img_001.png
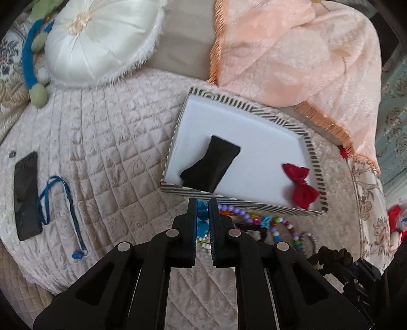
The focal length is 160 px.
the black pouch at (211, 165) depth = 22 centimetres
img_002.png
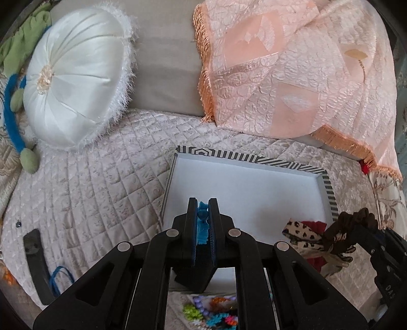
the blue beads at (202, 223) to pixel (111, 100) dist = 28 centimetres
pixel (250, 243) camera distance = 7 centimetres
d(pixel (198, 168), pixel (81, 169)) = 25 centimetres
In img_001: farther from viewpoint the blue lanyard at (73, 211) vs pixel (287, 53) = Pixel (287, 53)
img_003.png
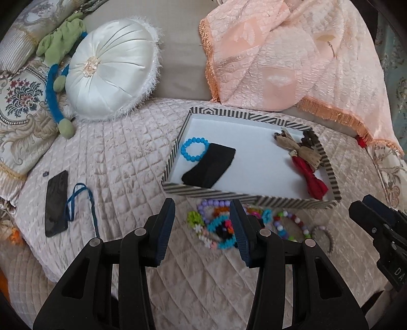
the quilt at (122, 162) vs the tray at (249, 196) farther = The quilt
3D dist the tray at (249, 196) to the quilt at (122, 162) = 26 centimetres
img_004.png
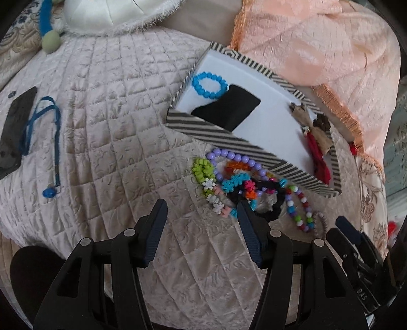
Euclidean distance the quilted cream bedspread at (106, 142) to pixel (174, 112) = 8 centimetres
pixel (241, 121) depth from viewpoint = 21 centimetres
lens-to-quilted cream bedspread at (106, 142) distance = 15 centimetres
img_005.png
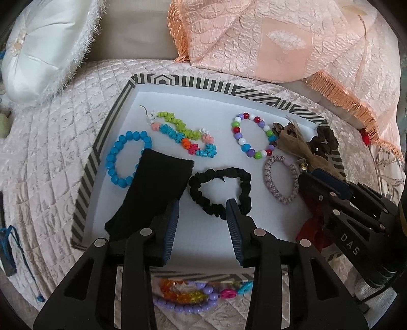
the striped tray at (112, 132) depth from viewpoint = 16 centimetres
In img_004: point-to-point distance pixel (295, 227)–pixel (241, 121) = 17 centimetres
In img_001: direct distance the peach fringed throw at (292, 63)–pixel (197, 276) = 52 centimetres
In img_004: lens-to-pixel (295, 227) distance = 19 centimetres
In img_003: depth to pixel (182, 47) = 40 centimetres
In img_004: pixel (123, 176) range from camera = 14 centimetres
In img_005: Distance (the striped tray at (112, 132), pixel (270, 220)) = 21 centimetres
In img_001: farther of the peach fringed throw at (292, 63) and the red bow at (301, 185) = The peach fringed throw
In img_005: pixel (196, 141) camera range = 18 centimetres
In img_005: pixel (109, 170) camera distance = 15 centimetres
